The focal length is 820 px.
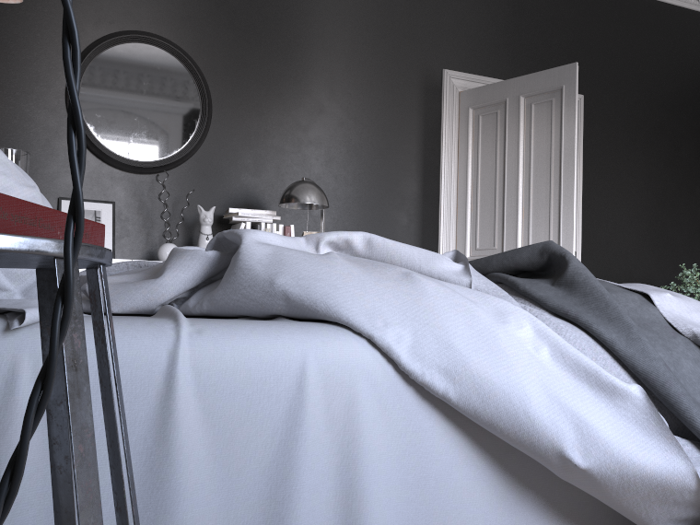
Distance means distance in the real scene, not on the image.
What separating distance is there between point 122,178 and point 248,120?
3.12 feet

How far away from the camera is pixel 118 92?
5253 mm

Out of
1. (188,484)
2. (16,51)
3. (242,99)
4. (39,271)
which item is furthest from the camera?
(242,99)

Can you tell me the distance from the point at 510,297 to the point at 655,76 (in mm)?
6123

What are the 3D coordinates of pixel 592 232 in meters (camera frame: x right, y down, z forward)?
(2.07, -0.25, 6.92)

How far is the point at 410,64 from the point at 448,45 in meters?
0.39

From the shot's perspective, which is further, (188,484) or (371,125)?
(371,125)

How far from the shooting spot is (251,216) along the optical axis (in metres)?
5.25

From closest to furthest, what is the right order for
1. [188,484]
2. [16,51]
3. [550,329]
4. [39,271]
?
[39,271] → [188,484] → [550,329] → [16,51]

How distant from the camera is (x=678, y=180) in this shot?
7.39 meters

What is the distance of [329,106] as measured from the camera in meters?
5.92

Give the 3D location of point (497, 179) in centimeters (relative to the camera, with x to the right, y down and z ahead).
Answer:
(110, -62, 607)

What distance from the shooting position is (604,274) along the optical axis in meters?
6.96

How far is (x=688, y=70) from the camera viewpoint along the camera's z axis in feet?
24.6

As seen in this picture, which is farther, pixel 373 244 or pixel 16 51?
pixel 16 51

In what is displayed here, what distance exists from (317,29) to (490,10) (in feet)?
5.09

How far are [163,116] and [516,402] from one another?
4204 millimetres

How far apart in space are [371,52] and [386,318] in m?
4.69

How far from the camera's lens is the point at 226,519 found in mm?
1525

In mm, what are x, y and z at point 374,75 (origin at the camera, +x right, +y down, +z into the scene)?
(182, -1382, 6088)

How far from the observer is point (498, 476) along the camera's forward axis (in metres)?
1.79

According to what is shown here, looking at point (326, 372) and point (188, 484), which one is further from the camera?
point (326, 372)

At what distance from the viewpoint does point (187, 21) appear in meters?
5.50
